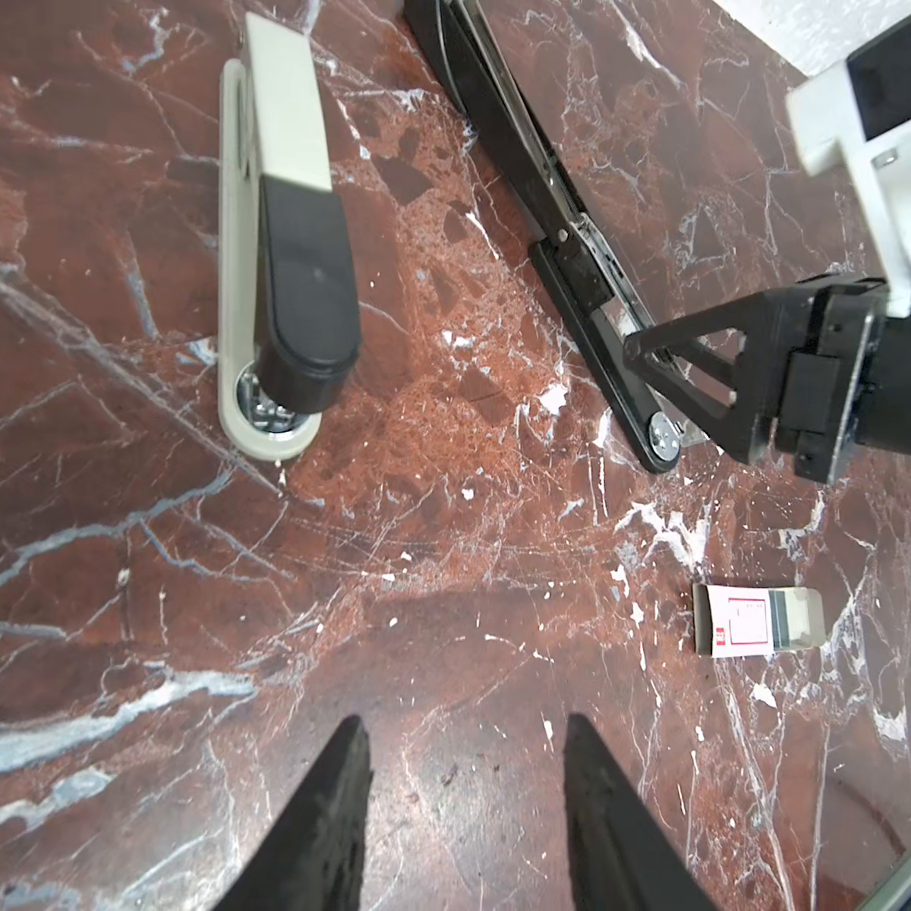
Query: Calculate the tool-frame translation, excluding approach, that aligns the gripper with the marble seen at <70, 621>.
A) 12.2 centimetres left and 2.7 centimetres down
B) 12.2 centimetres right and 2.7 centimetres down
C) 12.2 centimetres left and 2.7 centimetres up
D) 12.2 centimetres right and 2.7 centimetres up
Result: A
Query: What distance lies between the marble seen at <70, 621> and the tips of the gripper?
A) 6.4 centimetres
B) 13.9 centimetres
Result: B
